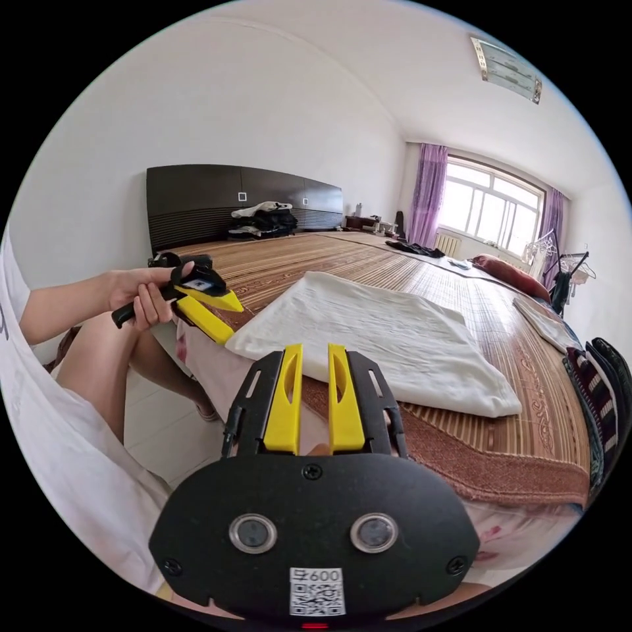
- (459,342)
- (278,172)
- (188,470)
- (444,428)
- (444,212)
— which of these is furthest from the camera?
(444,212)

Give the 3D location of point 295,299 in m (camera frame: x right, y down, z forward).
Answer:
(-0.041, -0.051, 0.378)

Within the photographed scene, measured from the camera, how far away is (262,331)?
0.288 metres

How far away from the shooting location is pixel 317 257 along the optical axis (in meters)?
0.756

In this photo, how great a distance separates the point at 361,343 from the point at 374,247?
98.6cm

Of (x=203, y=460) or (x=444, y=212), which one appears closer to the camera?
(x=203, y=460)

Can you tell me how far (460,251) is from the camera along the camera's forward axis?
2.980m

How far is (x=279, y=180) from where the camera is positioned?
4.534ft

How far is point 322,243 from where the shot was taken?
1.026 metres

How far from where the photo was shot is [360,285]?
45.7 cm

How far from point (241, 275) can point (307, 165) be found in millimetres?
1851

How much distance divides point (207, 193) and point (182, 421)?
56.36 inches

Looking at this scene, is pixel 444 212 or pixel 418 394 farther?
pixel 444 212

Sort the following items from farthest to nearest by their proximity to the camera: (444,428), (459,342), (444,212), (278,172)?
(444,212), (278,172), (459,342), (444,428)

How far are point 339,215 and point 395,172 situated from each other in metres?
2.168

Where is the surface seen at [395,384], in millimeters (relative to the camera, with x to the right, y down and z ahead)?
(103, 78, 221)

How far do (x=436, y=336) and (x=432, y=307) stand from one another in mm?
136

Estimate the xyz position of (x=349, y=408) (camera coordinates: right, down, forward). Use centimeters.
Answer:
(1.4, 3.5, 7.2)

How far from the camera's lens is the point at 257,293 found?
42.0 centimetres

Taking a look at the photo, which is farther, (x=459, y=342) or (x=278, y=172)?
(x=278, y=172)

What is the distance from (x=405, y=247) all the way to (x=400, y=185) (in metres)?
3.272

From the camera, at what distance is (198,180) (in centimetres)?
90.2

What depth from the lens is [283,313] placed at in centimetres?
33.5
